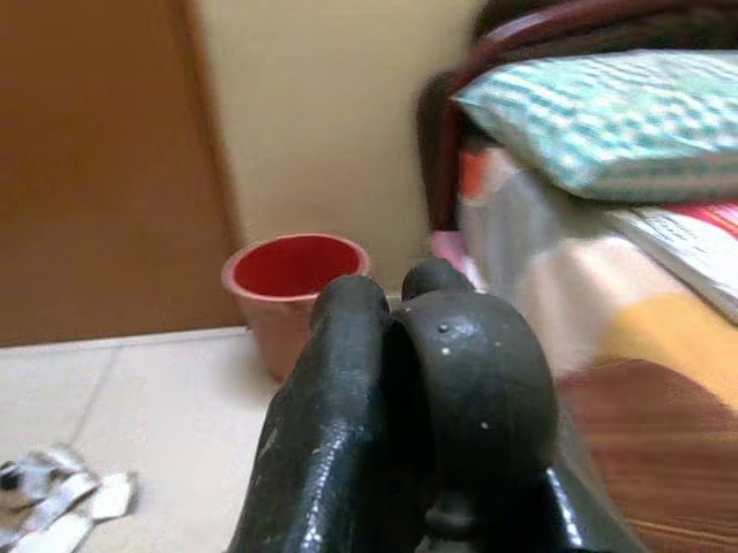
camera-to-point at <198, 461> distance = 928 millimetres
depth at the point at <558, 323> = 541 millimetres
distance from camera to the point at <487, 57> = 826 millimetres
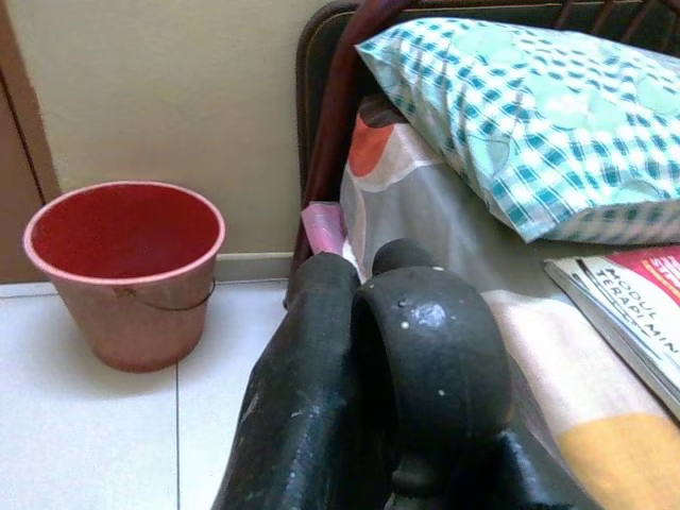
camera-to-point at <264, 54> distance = 707 millimetres
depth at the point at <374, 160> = 593 millimetres
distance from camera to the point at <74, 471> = 693 millimetres
